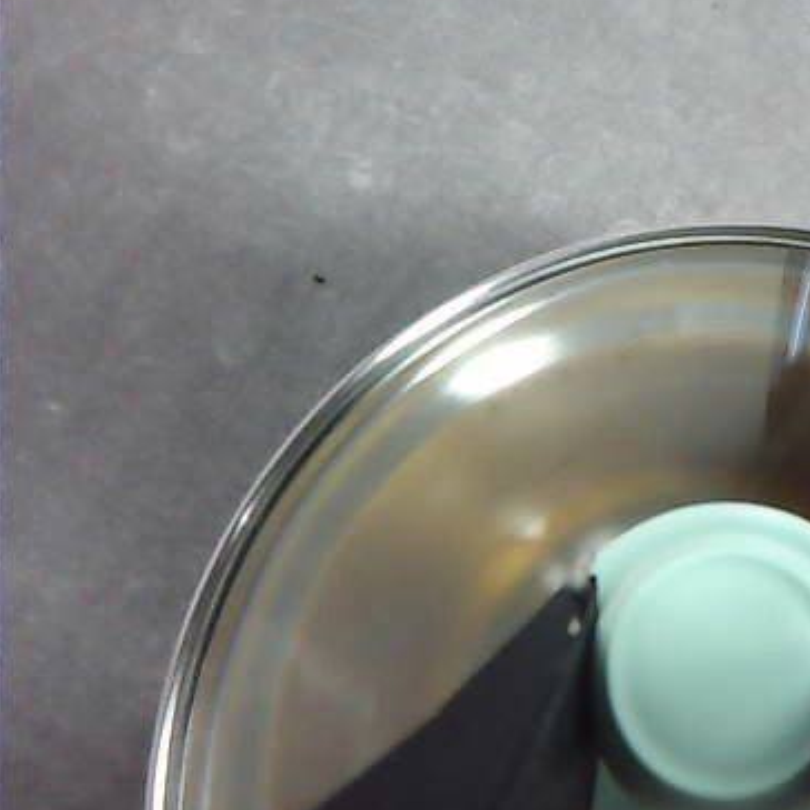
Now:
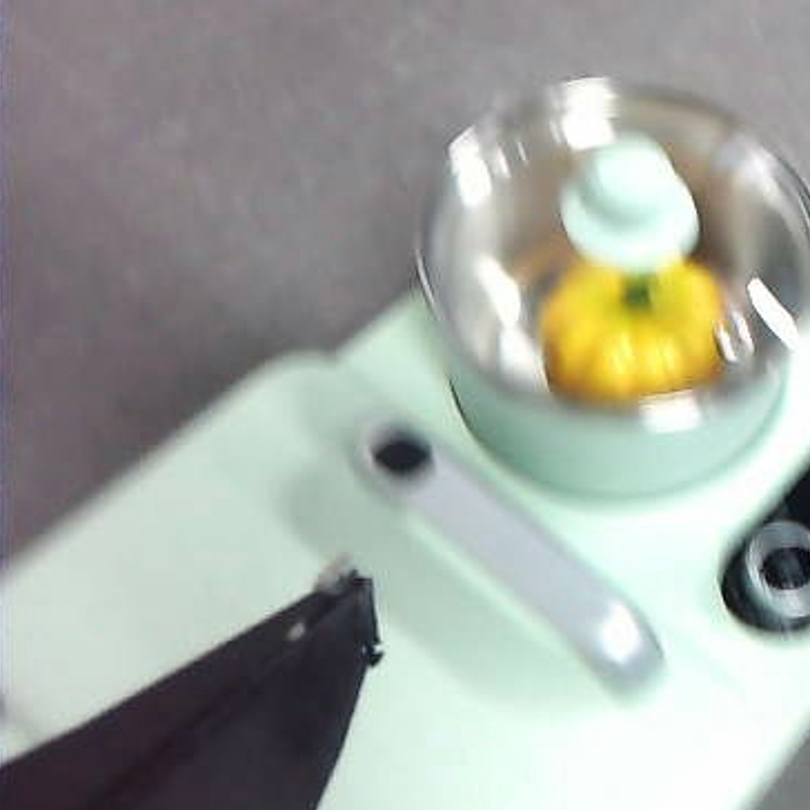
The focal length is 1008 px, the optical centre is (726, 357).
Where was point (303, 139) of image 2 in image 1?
[26, 323]
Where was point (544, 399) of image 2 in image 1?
out of view
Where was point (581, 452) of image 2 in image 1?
out of view
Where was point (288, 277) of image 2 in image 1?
[41, 617]
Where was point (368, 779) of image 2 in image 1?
out of view
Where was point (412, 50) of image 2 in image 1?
[192, 103]
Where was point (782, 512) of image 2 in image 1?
out of view
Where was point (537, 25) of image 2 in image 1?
[401, 11]
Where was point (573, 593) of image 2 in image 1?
out of view
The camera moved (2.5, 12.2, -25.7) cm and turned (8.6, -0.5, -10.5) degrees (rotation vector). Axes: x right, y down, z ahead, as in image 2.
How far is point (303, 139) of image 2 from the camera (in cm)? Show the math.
In image 1: (26, 323)
Lens distortion: small
Without the rotation = (26, 323) rotated by (-8.6, 0.5, 10.5) degrees = (45, 348)
Parallax in x = 45 - 303 = -258 px
Pixels from centre = 45 - 726 = -681 px
Depth = (focal length · move right - pixels from centre · move ahead) / parallax = (1008 · 2.5 - (-681) · (-25.7)) / (-258) = (2520 - 17501.7) / (-258) = -14981.7 / (-258) = 58.1 cm
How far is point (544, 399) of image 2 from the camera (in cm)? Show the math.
In image 1: out of view, so can't triangulate
Estimated depth ≈ 35.5 cm
